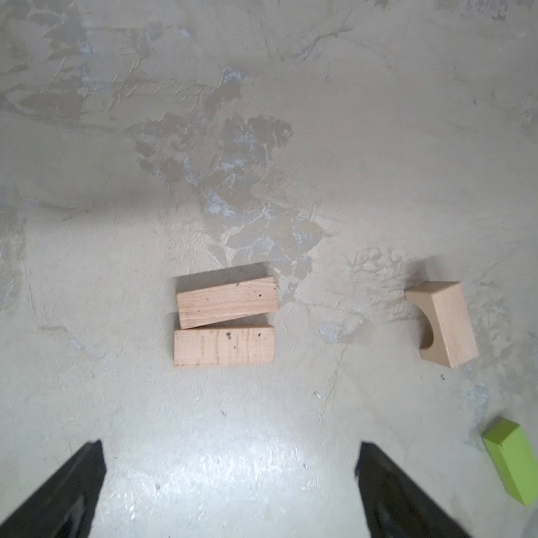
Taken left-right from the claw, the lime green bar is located 9.9 inches to the right.
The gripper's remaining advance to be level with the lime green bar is 3.9 inches.
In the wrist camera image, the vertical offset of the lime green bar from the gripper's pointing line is 7.0 inches down.
